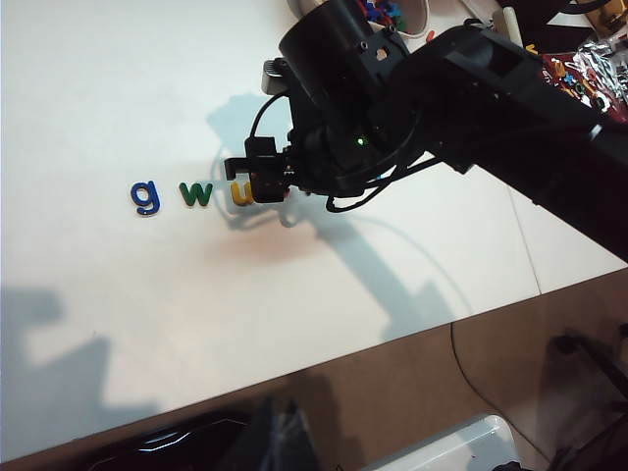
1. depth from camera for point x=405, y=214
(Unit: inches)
22.5 inches
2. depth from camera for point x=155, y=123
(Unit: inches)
18.0 inches
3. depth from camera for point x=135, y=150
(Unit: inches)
17.4 inches
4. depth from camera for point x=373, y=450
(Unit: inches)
51.8 inches
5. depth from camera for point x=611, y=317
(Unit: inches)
76.1 inches
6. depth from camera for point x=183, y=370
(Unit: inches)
16.3 inches
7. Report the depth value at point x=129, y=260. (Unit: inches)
16.4 inches
